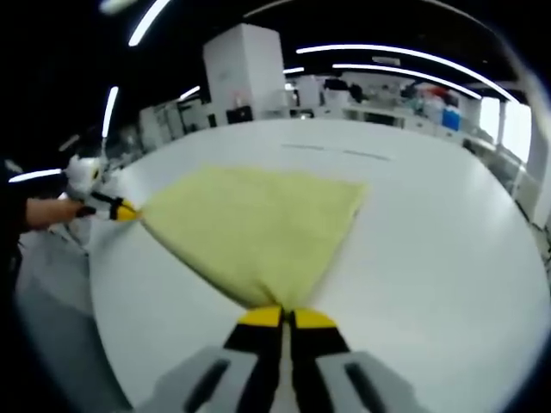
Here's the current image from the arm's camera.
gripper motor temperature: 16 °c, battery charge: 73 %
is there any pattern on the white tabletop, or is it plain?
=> mostly plain, with a couple of thin dark lines
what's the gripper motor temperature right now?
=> the gripper motor is at 16 °c.
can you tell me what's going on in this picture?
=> two grippers with yellow tips are at the corners of a yellow-green cloth on a big white table, in a room with long strip lights.
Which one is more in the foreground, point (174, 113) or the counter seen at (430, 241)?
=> counter seen at (430, 241)
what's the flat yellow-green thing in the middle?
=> it looks like a piece of cloth, maybe a towel.
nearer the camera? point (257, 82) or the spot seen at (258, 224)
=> spot seen at (258, 224)
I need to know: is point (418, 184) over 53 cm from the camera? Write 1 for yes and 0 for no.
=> 0
